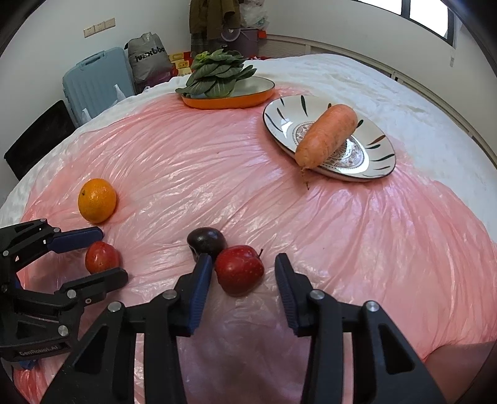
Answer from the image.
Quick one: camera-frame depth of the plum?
119 millimetres
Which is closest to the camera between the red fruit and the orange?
the red fruit
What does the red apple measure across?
29 millimetres
